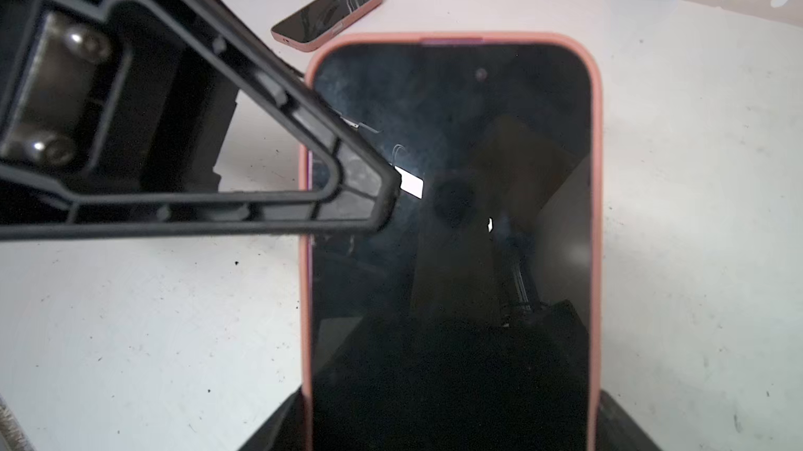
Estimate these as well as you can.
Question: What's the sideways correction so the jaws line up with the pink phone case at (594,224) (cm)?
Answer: 3.6 centimetres right.

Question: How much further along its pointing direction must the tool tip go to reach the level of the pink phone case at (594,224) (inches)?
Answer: That'd be 0.5 inches.

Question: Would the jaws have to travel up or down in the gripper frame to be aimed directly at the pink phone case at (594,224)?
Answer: The gripper should go up.

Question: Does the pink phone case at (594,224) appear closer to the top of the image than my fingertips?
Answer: Yes.

